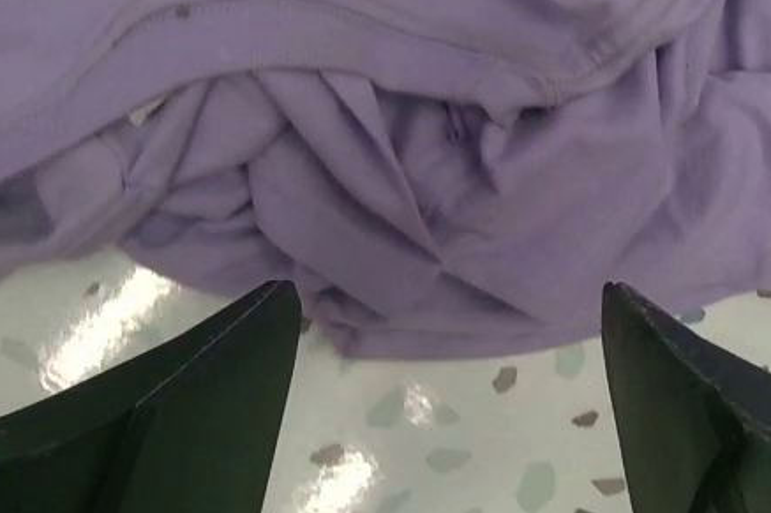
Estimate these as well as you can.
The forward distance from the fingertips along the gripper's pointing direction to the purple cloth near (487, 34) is 3.1 in.
